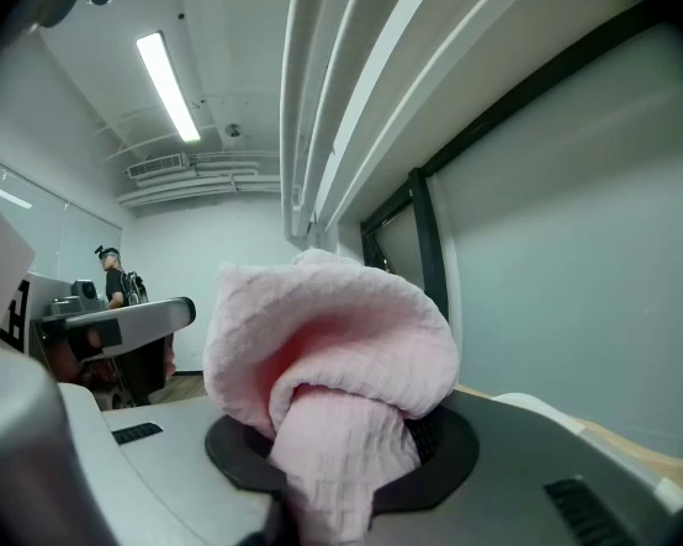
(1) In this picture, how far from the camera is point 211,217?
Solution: 2.51 m
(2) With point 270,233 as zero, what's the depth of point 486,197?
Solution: -2.04 m
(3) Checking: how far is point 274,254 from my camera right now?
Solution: 2.73 m
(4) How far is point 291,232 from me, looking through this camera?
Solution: 2.64 m
